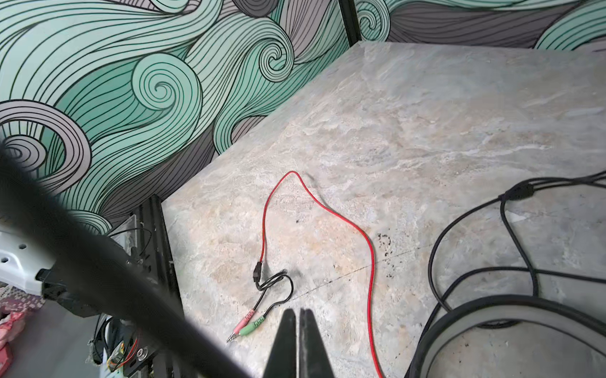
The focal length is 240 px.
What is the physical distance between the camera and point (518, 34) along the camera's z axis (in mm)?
449

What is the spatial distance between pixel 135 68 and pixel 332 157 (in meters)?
0.470

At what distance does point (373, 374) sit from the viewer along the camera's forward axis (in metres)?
0.245

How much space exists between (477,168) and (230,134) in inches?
23.13

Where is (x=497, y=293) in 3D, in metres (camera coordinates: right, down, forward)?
(0.191, 0.096, 0.246)

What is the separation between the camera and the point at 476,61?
464mm

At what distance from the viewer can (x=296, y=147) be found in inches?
20.73

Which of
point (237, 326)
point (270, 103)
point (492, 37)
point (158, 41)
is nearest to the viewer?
point (237, 326)

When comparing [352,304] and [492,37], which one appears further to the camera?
[492,37]

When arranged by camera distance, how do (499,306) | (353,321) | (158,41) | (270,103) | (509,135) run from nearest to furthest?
(499,306) < (353,321) < (509,135) < (158,41) < (270,103)

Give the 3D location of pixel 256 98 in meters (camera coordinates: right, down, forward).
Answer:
(-0.135, -0.246, 0.691)

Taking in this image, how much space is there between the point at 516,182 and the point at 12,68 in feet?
2.697

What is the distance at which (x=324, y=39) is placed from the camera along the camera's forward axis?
725 millimetres

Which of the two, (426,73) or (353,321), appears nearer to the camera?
(353,321)

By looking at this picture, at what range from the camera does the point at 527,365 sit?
210 millimetres

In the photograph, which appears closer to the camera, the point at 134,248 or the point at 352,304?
the point at 352,304

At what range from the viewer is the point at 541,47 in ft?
1.427

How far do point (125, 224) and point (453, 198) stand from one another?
0.709 meters

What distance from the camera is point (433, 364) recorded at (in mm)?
233

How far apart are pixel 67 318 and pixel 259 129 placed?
55.6cm

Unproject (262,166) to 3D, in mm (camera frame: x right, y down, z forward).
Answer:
(-90, -48, 535)

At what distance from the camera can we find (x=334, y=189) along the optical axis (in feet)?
1.349

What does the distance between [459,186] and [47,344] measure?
75.8 centimetres
